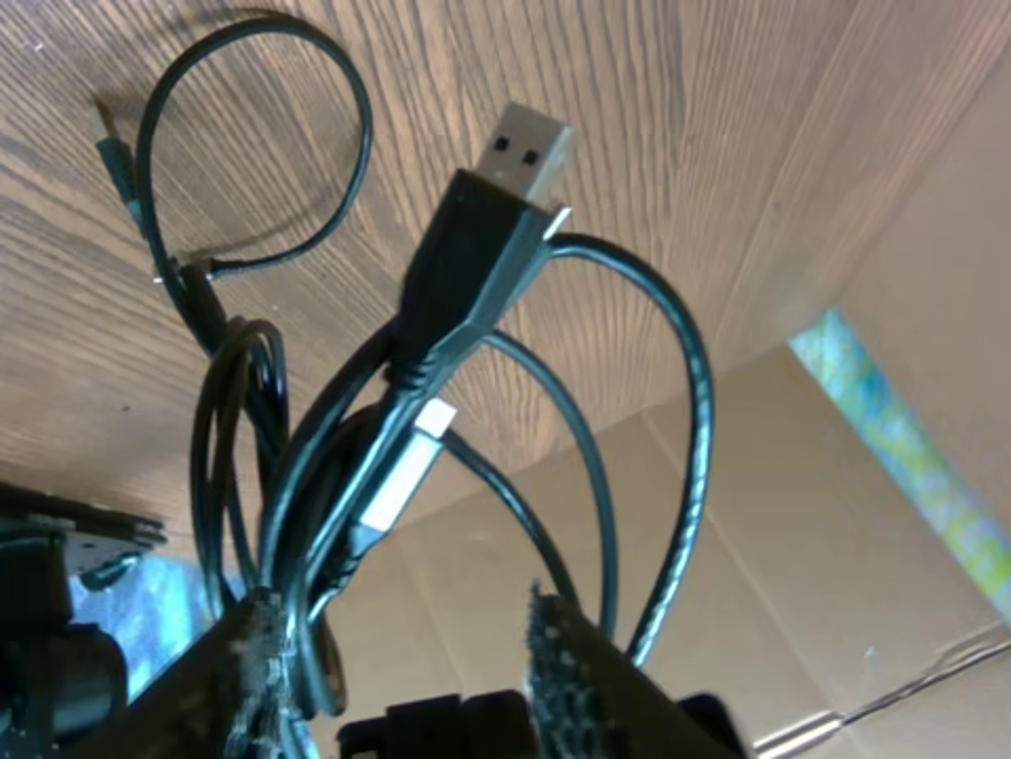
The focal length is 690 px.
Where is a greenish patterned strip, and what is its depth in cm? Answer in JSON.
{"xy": [826, 346], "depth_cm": 91.2}
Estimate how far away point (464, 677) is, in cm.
88.8
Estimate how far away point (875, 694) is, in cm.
77.9
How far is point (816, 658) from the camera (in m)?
0.804
